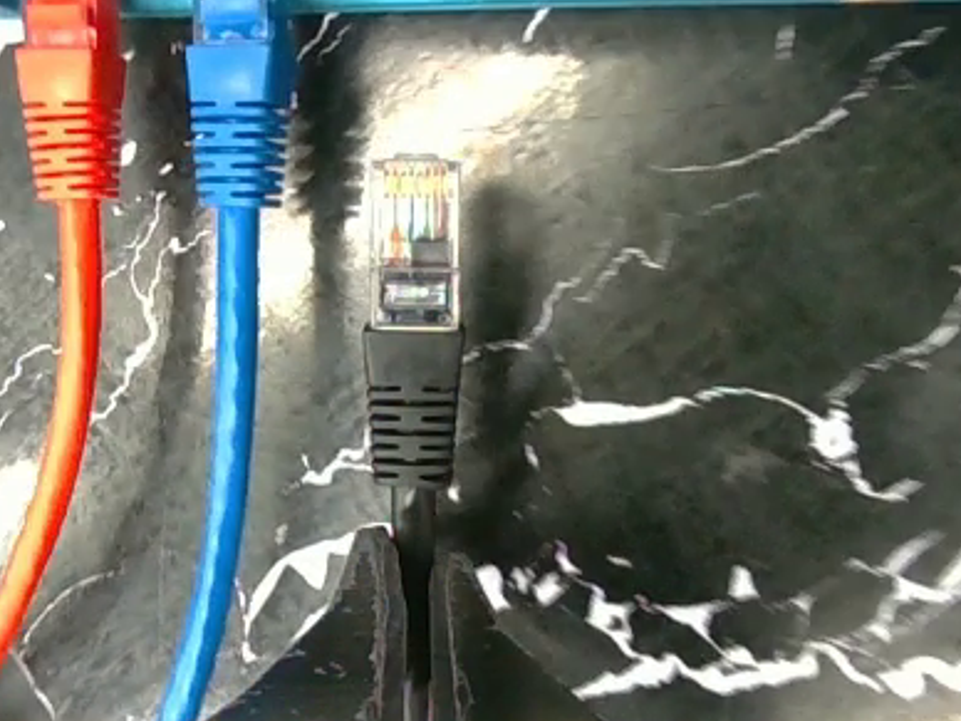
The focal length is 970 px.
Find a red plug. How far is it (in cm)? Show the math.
Location: (68, 58)
Edges: (21, 80), (122, 80)
Size in pixels = 122 - 21 = 101 px
Physical size ≈ 1.4 cm
Distance = focal length · physical size / size in pixels = 970 · 1.4 / 101 = 13.4 cm
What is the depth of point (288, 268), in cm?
15.7
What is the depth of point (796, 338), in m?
0.136
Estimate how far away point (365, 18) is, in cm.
14.6
